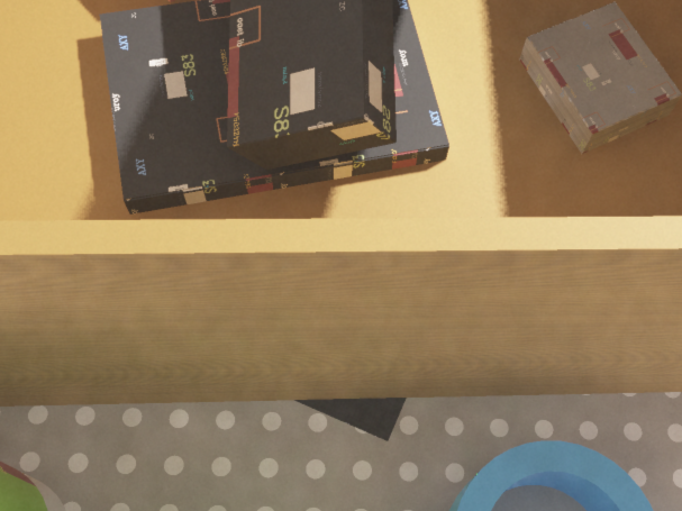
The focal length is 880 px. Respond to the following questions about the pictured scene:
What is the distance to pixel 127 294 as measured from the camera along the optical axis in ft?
1.136

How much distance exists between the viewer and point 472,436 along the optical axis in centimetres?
50.6

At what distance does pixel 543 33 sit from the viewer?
57.9 cm

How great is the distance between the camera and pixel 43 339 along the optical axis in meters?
0.397

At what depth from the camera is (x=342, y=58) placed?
486mm

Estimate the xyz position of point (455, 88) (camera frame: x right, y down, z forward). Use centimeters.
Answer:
(7.7, -11.3, 59.3)

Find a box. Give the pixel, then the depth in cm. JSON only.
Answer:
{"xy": [599, 76], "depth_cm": 56.7}

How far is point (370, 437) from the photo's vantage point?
50.5 cm

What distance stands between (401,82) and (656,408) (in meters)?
0.257

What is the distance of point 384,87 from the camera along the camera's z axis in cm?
50.1

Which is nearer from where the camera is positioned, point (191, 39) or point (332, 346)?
point (332, 346)

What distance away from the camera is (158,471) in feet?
1.628

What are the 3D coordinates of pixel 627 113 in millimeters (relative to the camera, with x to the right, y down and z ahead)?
(183, -91, 556)

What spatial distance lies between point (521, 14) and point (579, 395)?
0.274 metres

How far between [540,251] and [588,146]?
0.278 m

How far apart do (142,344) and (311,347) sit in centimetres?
7.7
